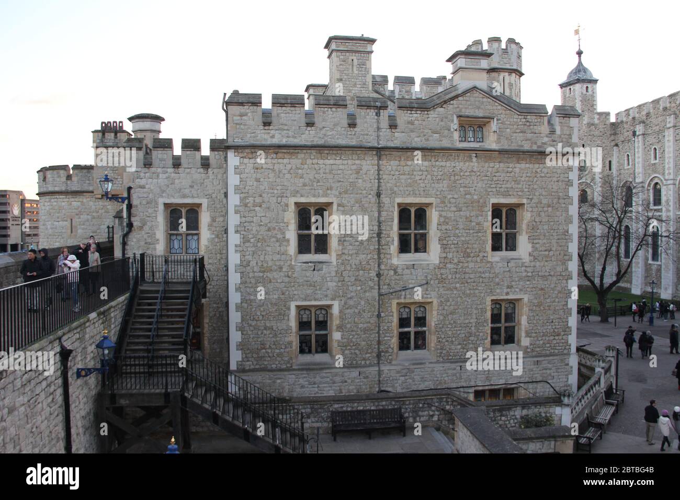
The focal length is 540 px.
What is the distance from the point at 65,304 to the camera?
9.62 m

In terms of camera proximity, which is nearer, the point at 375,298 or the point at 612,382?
the point at 375,298

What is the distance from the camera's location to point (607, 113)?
154 feet

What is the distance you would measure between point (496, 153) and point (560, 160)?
6.85 feet

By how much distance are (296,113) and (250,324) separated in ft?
19.2

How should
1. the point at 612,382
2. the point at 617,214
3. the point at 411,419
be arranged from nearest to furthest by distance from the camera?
the point at 411,419
the point at 612,382
the point at 617,214

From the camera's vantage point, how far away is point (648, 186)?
139ft

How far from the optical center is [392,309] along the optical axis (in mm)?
15156

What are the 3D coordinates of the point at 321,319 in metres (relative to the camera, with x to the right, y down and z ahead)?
(-0.51, 1.97, 15.15)

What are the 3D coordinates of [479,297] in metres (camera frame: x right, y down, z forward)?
(4.07, 1.38, 15.61)

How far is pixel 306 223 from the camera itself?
14.9 m

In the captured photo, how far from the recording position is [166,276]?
14211 mm

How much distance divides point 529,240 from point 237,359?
9058 mm

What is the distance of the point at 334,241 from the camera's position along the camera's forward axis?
1484 cm

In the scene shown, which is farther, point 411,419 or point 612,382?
point 612,382

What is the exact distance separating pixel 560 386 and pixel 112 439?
1243 centimetres

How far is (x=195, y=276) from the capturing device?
13633mm

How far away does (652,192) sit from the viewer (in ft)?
138

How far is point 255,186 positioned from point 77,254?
4.99 m

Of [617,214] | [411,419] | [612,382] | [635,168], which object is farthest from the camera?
[635,168]

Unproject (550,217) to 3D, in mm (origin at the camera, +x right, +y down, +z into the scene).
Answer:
(6234, -970, 15945)

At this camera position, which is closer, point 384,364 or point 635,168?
point 384,364

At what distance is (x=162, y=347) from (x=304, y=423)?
4.24 m
